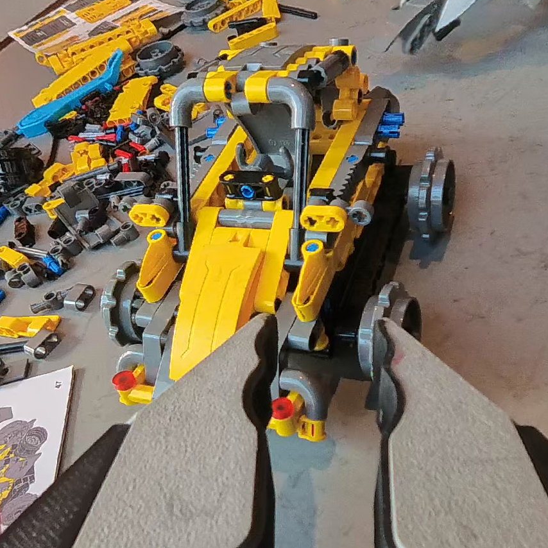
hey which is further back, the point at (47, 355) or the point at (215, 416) The point at (47, 355)
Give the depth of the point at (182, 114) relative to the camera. 8 in
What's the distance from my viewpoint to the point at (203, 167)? 9 in
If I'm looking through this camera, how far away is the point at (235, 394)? 4 in
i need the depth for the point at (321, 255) 7 in
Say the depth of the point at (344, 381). 8 in
